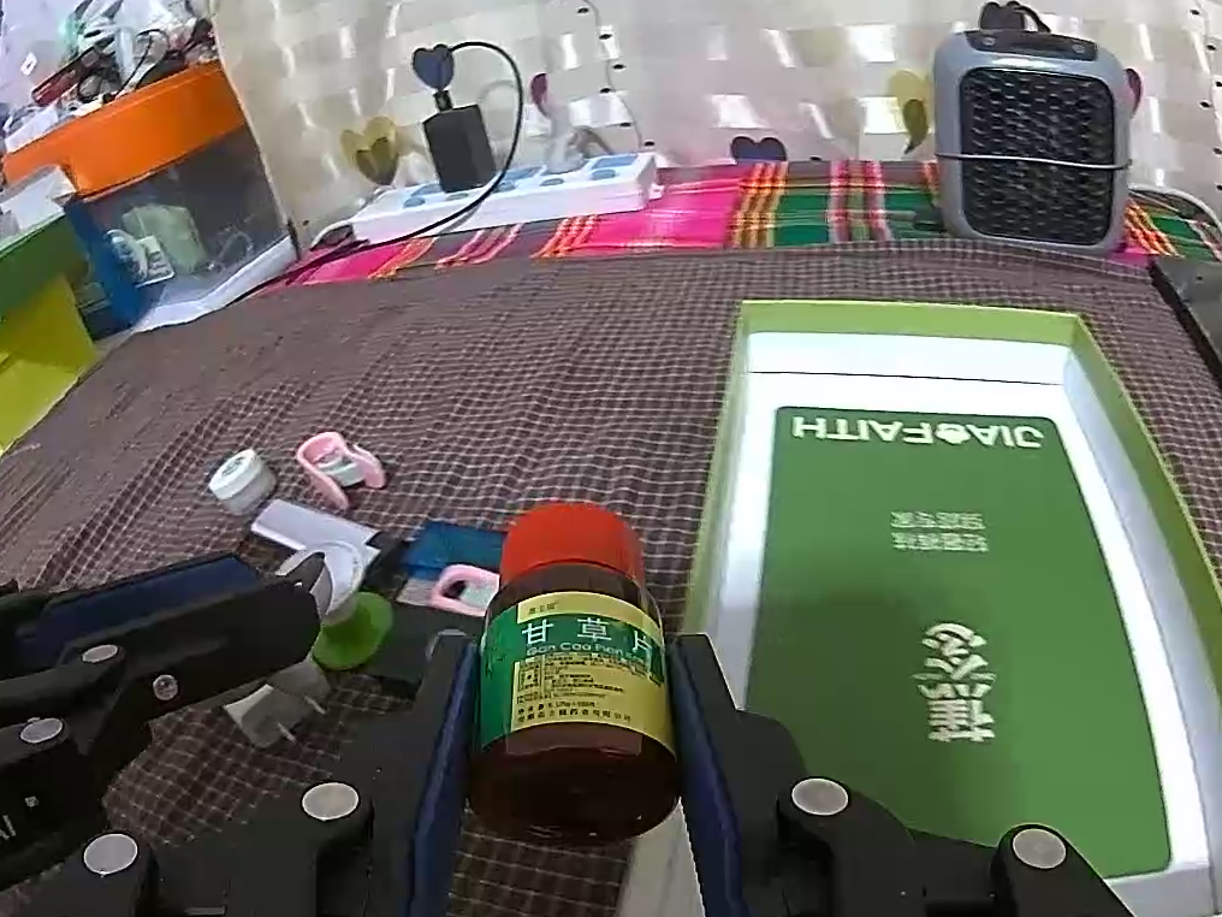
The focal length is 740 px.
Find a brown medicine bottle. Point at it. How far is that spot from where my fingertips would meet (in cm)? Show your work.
Where the fingertips would meet: pixel (570, 676), depth ≈ 12.9 cm
Brown medicine bottle: pixel (577, 629), depth ≈ 10.7 cm
Ahead = object depth - fingertip depth = 10.7 - 12.9 = -2.2 cm
Right of the fingertips ≈ 0.1 cm
Down from the fingertips ≈ -1.3 cm
Total distance = √(ahead² + right² + down²) = √((-2.2)² + 0.1² + (-1.3)²) = 2.6 cm
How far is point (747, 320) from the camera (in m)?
0.29
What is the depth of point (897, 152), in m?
0.52
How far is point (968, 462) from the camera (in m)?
0.24
